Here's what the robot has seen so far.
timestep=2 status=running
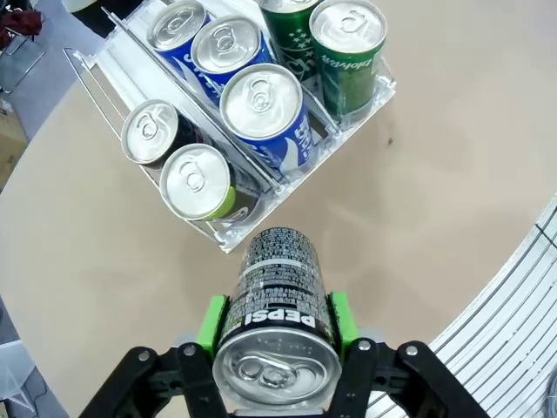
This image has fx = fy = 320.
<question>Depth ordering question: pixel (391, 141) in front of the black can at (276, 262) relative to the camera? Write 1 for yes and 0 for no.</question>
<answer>0</answer>
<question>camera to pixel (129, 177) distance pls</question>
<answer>Roughly 14.1in</answer>
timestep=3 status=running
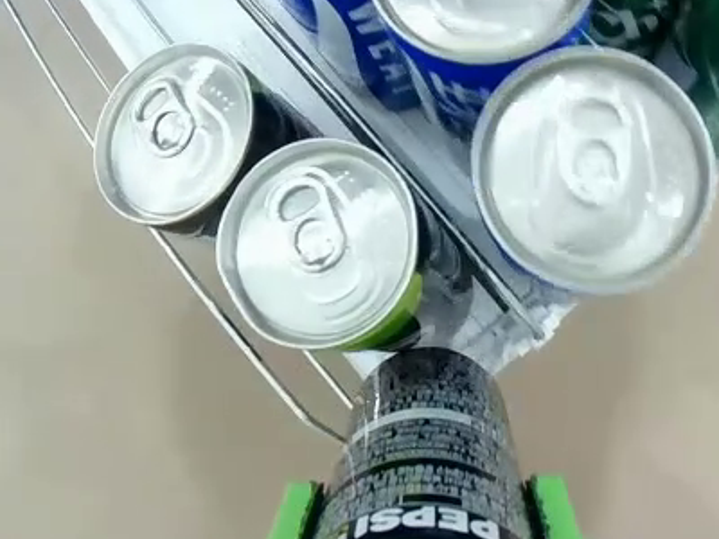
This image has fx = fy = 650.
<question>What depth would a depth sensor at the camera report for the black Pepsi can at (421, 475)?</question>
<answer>Roughly 4.6in</answer>
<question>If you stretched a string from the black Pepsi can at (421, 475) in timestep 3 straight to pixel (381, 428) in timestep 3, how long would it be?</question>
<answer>Roughly 1.0in</answer>
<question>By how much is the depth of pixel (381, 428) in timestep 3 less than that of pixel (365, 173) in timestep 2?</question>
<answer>6.7in</answer>
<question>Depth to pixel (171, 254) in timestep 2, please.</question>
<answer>Roughly 13.4in</answer>
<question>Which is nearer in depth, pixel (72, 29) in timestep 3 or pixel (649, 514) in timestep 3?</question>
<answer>Pixel (649, 514) in timestep 3</answer>
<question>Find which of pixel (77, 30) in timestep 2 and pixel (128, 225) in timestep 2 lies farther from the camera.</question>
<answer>Pixel (77, 30) in timestep 2</answer>
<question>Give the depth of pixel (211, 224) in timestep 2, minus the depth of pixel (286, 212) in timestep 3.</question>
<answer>7.0in</answer>
